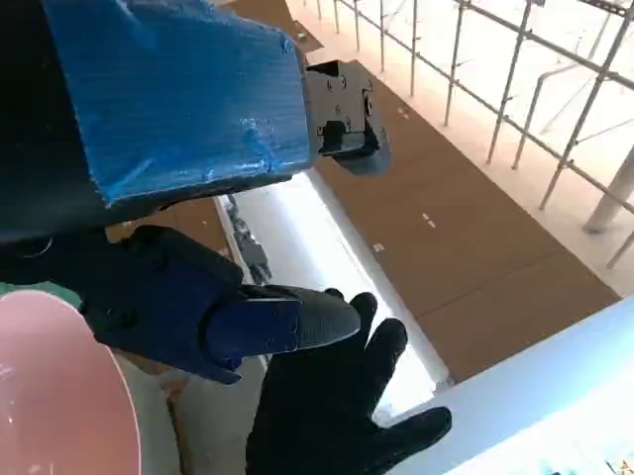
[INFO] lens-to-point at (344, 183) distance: 2.31 meters.
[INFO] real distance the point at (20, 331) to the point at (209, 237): 1.97 meters.
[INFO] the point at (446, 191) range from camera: 2.10 meters.
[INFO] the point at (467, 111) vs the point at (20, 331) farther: The point at (467, 111).
